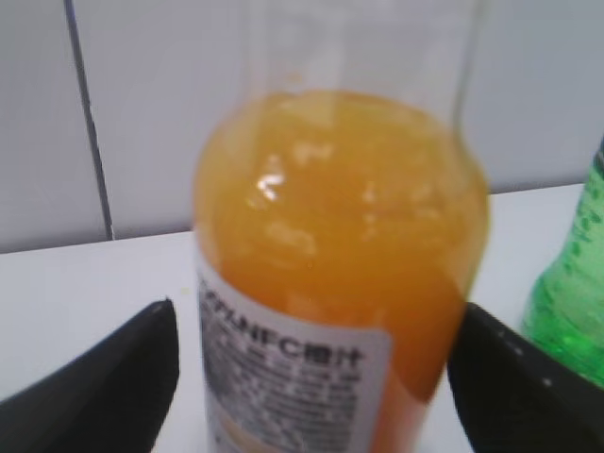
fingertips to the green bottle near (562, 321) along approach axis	5.4 cm.
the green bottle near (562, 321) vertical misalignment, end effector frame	3.0 cm down.
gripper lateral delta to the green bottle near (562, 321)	9.7 cm right.
